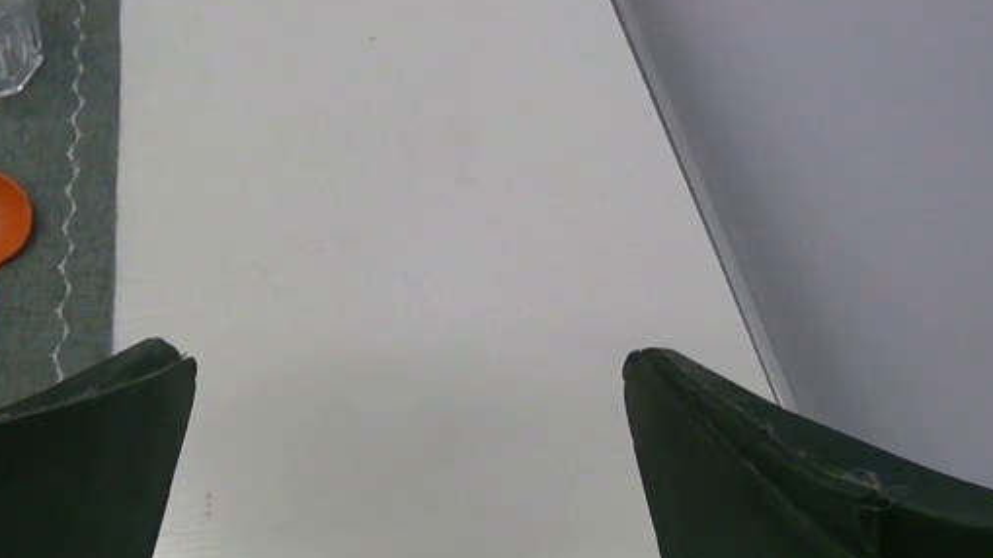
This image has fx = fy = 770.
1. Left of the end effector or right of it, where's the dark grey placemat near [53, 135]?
Left
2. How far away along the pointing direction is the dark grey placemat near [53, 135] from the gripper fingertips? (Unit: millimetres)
222 millimetres
